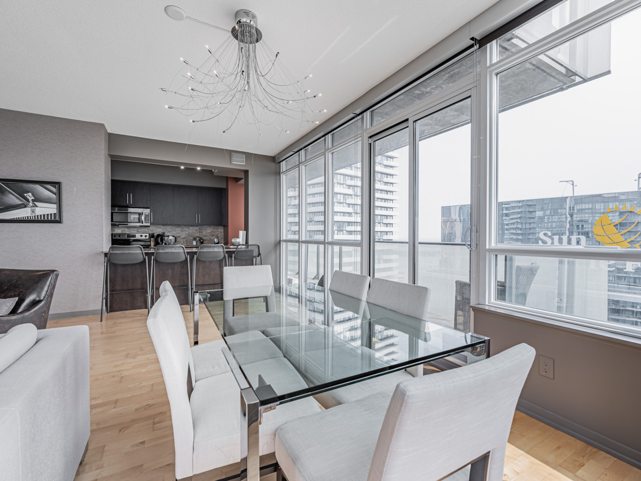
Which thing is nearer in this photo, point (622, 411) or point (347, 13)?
point (622, 411)

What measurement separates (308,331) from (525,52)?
2.33 meters

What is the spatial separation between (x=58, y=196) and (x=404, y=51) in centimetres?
469

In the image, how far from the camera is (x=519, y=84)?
2217 millimetres

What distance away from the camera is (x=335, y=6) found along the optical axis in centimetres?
219

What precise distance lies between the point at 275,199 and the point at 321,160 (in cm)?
174

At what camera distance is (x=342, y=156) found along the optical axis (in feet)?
14.3

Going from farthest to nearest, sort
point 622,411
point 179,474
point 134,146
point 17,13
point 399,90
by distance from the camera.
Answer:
point 134,146 > point 399,90 > point 17,13 > point 622,411 > point 179,474

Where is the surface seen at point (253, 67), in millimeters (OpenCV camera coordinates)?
(-615, -1590, 2867)

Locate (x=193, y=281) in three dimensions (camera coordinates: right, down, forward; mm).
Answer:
(-2009, 656, 4949)

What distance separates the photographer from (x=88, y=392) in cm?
163

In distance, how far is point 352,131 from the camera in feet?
13.4

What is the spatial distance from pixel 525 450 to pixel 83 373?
2.34 metres

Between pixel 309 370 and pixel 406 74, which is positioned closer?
pixel 309 370

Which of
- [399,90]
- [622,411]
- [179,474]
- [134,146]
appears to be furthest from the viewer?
[134,146]

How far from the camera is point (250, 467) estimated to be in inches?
36.2

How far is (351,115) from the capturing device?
3.89m

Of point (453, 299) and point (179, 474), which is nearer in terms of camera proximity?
point (179, 474)

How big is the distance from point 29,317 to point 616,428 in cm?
373

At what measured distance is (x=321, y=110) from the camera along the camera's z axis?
3.90 meters

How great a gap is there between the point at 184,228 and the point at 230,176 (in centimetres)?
176

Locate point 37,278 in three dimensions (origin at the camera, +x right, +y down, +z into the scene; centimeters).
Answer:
(-230, 31, 254)

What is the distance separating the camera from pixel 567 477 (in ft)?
4.88
